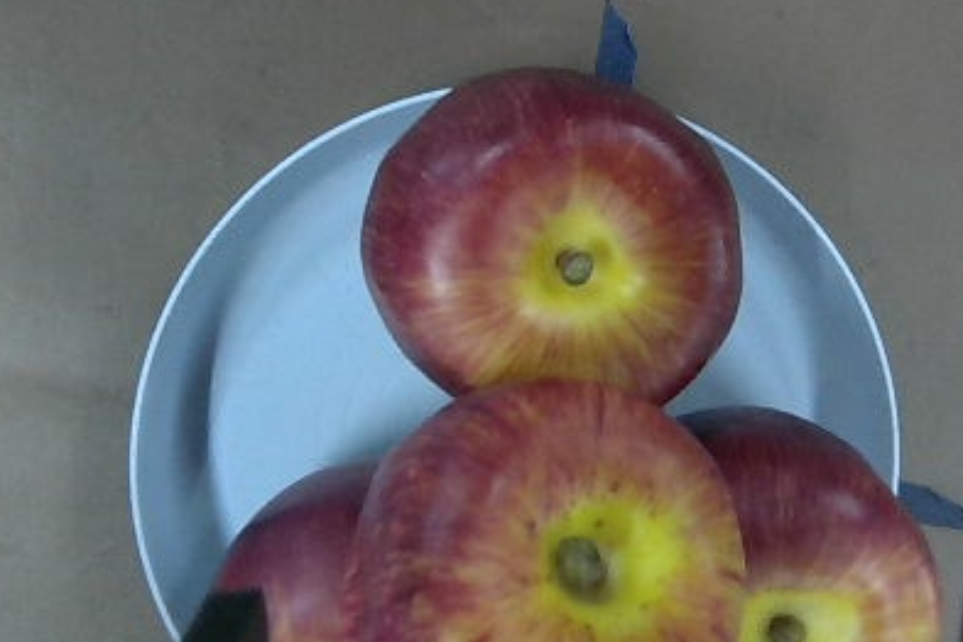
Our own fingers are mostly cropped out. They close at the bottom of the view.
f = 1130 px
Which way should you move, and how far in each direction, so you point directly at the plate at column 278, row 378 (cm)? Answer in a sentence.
The sideways and vertical offset from the gripper's axis to the plate is 7.4 centimeters to the left and 0.3 centimeters up.
